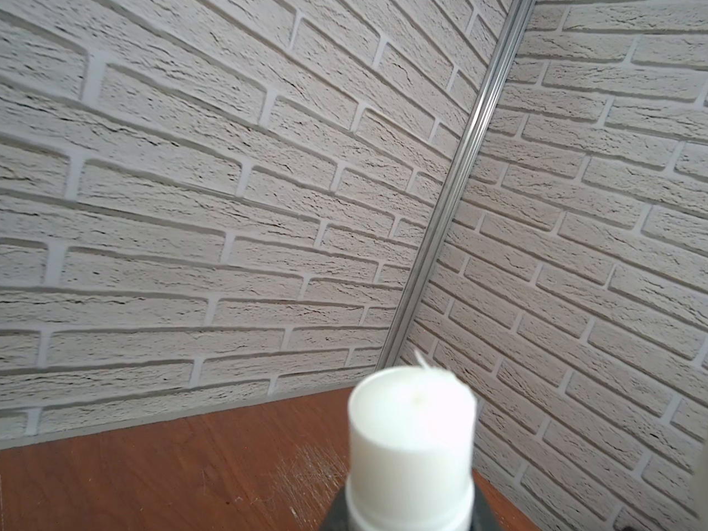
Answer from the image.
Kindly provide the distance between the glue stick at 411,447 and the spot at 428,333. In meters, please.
Around 0.779 m.
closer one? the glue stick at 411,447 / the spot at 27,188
The glue stick at 411,447 sits closer.
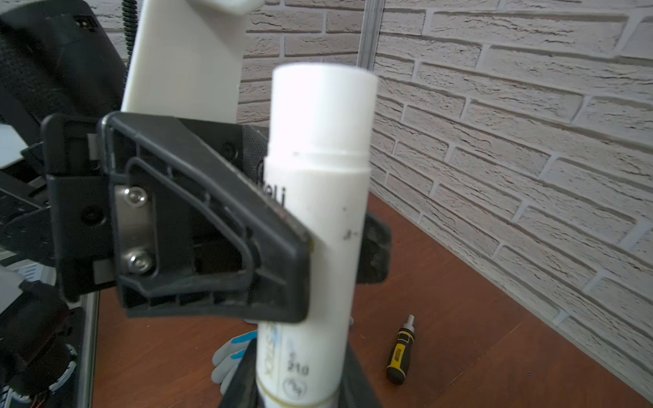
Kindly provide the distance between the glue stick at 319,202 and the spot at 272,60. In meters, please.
Around 0.651 m.
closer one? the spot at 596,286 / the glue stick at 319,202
The glue stick at 319,202 sits closer.
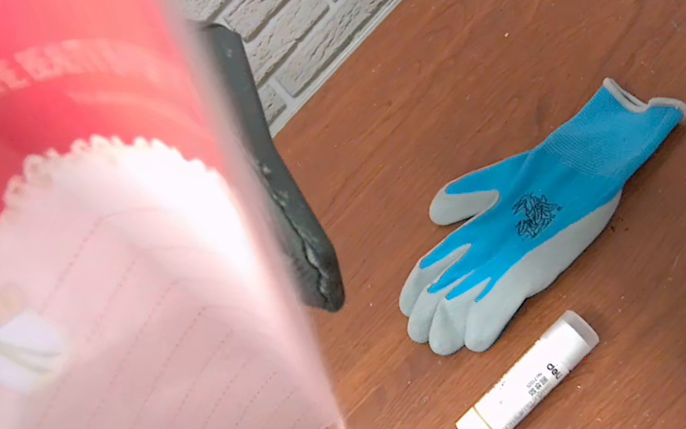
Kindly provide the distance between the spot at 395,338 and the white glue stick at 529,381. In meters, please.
Around 0.124 m.
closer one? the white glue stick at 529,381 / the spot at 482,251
The white glue stick at 529,381 sits closer.
